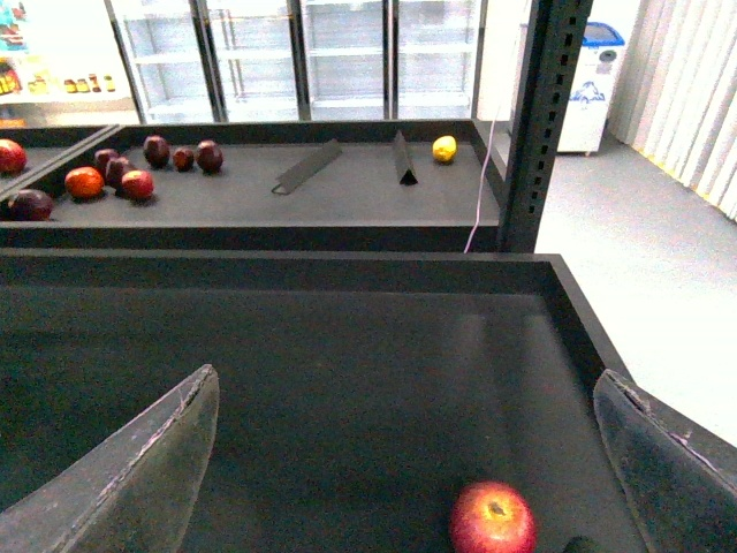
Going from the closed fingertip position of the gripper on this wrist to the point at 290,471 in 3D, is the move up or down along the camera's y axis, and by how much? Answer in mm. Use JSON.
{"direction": "down", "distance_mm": 197}

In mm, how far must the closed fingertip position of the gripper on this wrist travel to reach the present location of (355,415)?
519

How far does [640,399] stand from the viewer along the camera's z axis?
0.087m

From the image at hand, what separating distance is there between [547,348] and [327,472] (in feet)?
1.246

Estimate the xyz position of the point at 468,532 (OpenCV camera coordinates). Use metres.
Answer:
(0.090, 0.229, 0.415)

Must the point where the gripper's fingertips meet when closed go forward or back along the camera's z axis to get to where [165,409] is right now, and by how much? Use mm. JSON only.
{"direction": "back", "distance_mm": 18}

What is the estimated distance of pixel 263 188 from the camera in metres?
1.232

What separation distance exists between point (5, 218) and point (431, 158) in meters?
1.105

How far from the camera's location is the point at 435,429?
576 millimetres

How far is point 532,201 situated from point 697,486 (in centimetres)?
72.6

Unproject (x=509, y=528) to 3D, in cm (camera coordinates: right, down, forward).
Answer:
(12.6, 22.1, 40.8)

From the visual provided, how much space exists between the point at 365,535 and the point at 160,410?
45.1 centimetres

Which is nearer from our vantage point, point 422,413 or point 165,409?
point 165,409

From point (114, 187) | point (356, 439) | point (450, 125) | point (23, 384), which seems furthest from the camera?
point (450, 125)

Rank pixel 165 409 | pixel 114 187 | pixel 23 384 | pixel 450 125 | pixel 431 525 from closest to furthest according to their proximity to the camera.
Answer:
pixel 165 409 → pixel 431 525 → pixel 23 384 → pixel 114 187 → pixel 450 125

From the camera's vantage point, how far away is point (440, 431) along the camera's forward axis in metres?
0.574

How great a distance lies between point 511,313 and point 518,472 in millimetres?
302

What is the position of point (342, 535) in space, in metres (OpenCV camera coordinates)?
(-0.027, 0.259, 0.466)

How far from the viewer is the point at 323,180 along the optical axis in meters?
1.269

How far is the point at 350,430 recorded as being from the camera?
577mm

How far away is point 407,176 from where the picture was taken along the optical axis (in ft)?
4.115

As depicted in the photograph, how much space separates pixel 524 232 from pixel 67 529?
31.60 inches

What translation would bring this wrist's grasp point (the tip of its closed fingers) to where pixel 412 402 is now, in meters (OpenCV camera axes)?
(0.051, 0.139, 0.513)

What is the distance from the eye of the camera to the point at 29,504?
6.2cm

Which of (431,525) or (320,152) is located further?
(320,152)

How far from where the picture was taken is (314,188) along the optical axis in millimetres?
1223

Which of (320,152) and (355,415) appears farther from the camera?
(320,152)
